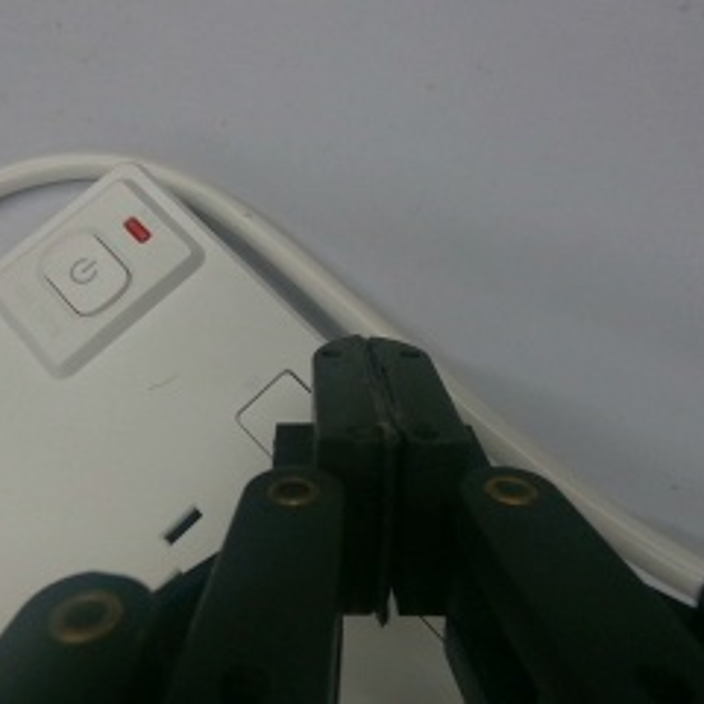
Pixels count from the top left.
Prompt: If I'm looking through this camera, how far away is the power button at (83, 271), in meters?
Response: ~0.13 meters

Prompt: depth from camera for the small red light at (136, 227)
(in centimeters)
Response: ~13 centimeters

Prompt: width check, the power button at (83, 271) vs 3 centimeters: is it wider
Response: no

